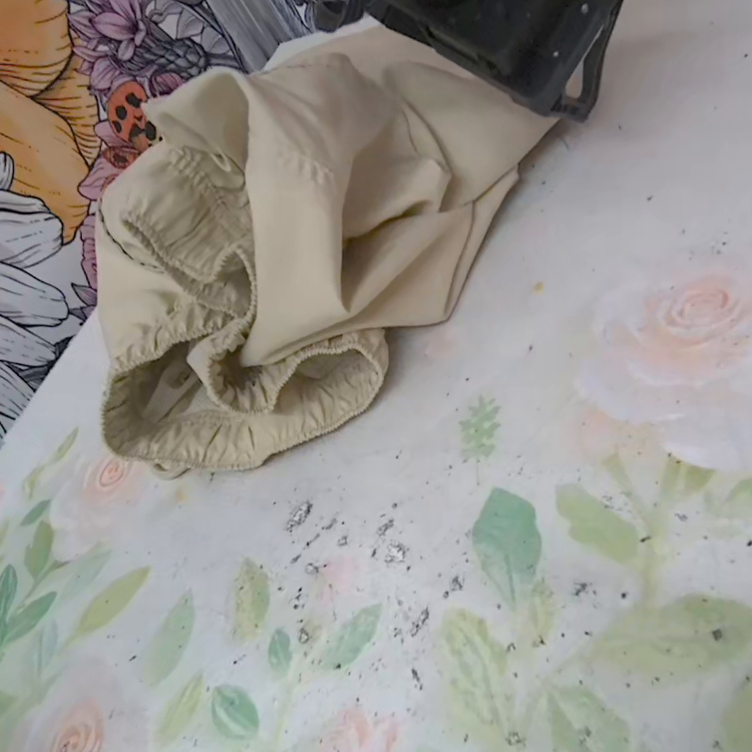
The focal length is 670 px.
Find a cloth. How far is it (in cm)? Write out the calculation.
Pixel: (297, 223)
Endpoints: (131, 167), (400, 326)
Apparent size = sqrt((400 - 131)^2 + (326 - 167)^2) = 312 px
True size ≈ 15.2 cm
Depth = focal length * true size / apparent size = 670 * 15.2 / 312 = 32.6 cm
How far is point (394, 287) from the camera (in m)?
0.341
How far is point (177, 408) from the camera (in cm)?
39.8
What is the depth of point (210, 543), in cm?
37.4
